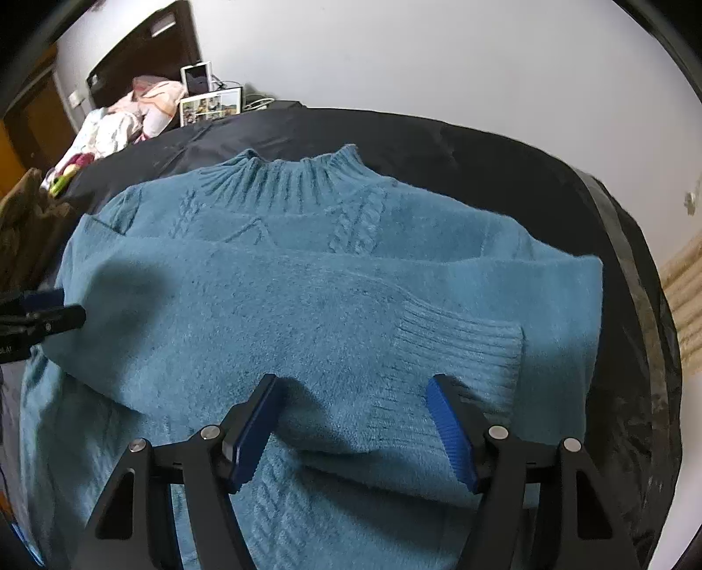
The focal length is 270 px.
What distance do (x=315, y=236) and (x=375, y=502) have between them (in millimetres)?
147

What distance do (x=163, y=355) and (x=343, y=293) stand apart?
0.336ft

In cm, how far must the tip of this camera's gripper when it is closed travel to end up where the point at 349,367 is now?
1.9

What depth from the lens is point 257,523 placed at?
3.40 inches

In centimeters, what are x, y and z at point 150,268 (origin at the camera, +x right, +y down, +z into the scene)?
(-12.9, -2.3, 13.8)

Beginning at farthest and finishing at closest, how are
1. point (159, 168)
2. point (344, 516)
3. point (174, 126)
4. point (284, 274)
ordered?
1. point (174, 126)
2. point (159, 168)
3. point (284, 274)
4. point (344, 516)

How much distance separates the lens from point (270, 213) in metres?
0.173

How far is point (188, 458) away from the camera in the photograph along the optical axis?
57 millimetres

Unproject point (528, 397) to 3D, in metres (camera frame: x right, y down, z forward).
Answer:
(0.085, 0.045, 0.105)

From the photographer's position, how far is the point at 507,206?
0.217m

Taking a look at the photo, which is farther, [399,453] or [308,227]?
[308,227]

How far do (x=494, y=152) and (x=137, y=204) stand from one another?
40.3cm

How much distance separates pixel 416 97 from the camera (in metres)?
0.589

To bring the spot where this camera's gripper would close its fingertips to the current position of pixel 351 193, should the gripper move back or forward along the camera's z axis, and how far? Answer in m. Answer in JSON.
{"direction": "forward", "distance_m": 0.047}

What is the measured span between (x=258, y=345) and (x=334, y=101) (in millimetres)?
890

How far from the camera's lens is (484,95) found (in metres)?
0.490

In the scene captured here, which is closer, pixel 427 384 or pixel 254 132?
pixel 427 384

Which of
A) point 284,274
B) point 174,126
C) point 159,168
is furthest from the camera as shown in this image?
point 174,126

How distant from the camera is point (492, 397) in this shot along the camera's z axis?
4.02 inches

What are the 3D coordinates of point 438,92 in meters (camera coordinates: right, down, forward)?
(0.238, -0.583, 0.544)

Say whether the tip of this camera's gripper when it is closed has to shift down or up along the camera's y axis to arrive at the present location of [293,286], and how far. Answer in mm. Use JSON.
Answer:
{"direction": "up", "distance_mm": 46}

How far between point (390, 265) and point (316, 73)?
34.34 inches

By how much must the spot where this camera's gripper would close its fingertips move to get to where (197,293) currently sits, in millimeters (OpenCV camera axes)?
(-85, -43, 2)

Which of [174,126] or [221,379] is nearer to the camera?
[221,379]

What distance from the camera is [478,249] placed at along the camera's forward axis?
6.22 inches

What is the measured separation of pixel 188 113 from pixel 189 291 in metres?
0.868

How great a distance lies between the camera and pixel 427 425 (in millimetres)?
102
